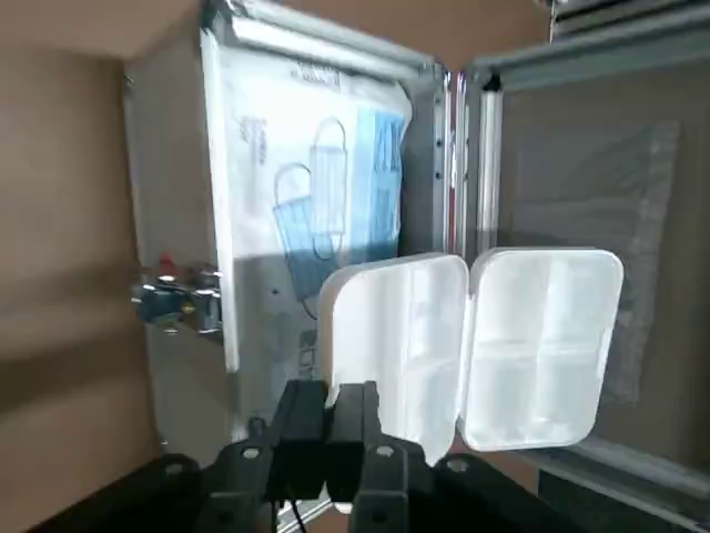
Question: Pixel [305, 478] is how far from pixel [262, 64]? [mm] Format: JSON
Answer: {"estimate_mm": 175}

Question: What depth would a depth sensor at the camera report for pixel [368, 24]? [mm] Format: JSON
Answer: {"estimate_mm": 366}

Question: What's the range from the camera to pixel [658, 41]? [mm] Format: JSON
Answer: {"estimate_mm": 212}

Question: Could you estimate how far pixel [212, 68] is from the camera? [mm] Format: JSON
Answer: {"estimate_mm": 163}

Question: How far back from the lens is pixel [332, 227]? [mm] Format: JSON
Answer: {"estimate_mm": 244}

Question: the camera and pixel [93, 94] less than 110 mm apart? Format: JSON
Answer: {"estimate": false}

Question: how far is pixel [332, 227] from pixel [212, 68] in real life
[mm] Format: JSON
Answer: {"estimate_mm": 105}

